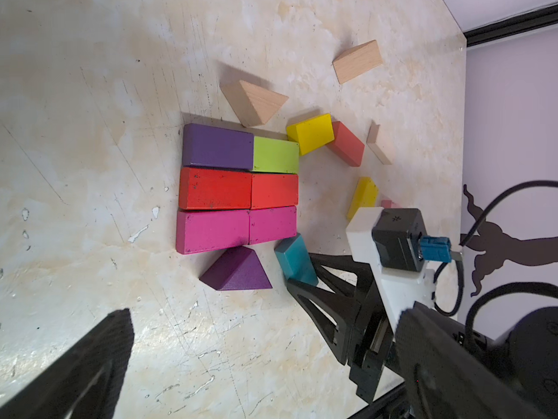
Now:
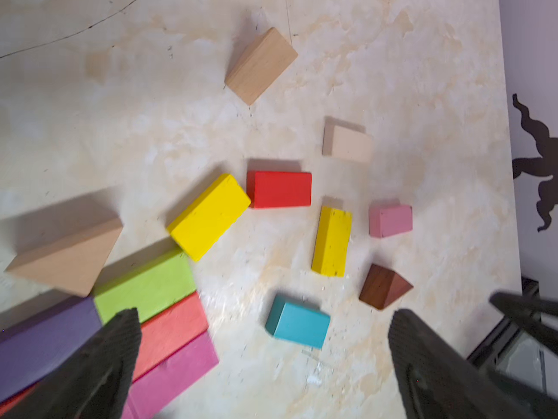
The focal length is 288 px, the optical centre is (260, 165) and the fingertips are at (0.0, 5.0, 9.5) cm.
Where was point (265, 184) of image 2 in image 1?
[342, 133]
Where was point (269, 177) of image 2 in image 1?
[345, 130]
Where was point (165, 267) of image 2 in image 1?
[288, 145]
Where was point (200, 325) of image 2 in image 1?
[293, 200]
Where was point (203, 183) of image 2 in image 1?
[309, 114]
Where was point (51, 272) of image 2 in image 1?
[253, 97]
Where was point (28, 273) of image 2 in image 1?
[230, 97]
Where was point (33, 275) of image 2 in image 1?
[231, 101]
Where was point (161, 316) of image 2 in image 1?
[279, 175]
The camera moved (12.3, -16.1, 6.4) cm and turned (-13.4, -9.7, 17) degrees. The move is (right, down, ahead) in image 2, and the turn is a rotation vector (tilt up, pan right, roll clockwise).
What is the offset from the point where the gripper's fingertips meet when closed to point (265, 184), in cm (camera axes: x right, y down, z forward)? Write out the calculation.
Match in image 1: (342, 133)
Lens distortion: small
Without the rotation = (342, 133) rotated by (13.4, 9.7, -17) degrees = (379, 24)
Shift in y = 24 - 184 = -160 px
Pixels from centre = 24 - 165 = -141 px
Depth = (focal length * move down - pixels from centre * move ahead) / shift = (288 * (-16.1) - (-141) * 6.4) / (-160) = (-4636.8 - (-902.4)) / (-160) = -3734.4 / (-160) = 23.3 cm
Right of the camera = (x - centre x) * depth / focal length = (265 - 260) * 23.3 / 288 = 0.4 cm
Down from the camera = (y - centre y) * depth / focal length = (184 - 165) * 23.3 / 288 = 1.5 cm
Offset = (right, down, depth) - fingertips = (0.4, 1.5, 23.3) - (0.0, 5.0, 9.5) = (0.4, -3.5, 13.8) cm
Between the fingers? no
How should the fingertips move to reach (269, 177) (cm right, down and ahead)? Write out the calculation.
Match in image 1: (345, 130)
Lens distortion: small
Without the rotation = (345, 130) rotated by (13.4, 9.7, -17) degrees = (382, 19)
Shift in y = 19 - 177 = -158 px
Pixels from centre = 19 - 165 = -146 px
Depth = (focal length * move down - pixels from centre * move ahead) / shift = (288 * (-16.1) - (-146) * 6.4) / (-158) = (-4636.8 - (-934.4)) / (-158) = -3702.4 / (-158) = 23.4 cm
Right of the camera = (x - centre x) * depth / focal length = (269 - 260) * 23.4 / 288 = 0.7 cm
Down from the camera = (y - centre y) * depth / focal length = (177 - 165) * 23.4 / 288 = 1.0 cm
Offset = (right, down, depth) - fingertips = (0.7, 1.0, 23.4) - (0.0, 5.0, 9.5) = (0.7, -4.0, 13.9) cm
Between the fingers? no
